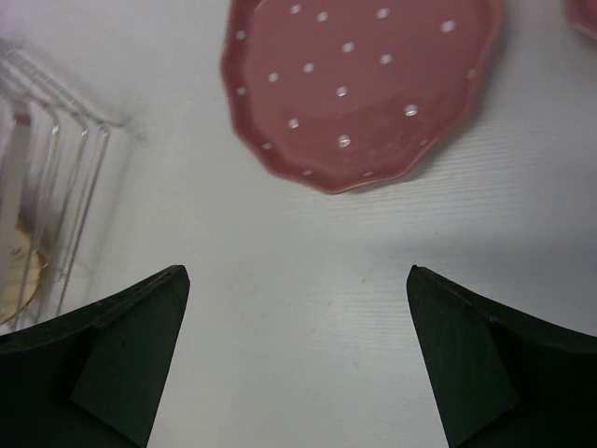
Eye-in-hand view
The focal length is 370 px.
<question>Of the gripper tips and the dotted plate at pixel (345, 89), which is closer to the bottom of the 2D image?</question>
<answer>The gripper tips are nearer the bottom of the 2D image than the dotted plate at pixel (345, 89).</answer>
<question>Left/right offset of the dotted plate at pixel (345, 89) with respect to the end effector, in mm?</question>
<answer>Lining my fingers up with the dotted plate at pixel (345, 89) takes a sideways move of 34mm to the right.</answer>
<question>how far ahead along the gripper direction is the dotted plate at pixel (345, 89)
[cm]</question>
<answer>Projected onto the approach axis, the distance from the fingertips to the dotted plate at pixel (345, 89) comes to 15.6cm.</answer>
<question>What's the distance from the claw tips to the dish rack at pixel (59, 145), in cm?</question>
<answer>The Euclidean distance from the gripper fingertips to the dish rack at pixel (59, 145) is 43.5cm.</answer>
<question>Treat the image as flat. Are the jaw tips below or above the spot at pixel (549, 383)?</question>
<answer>The jaw tips appear above the spot at pixel (549, 383) in the image.</answer>
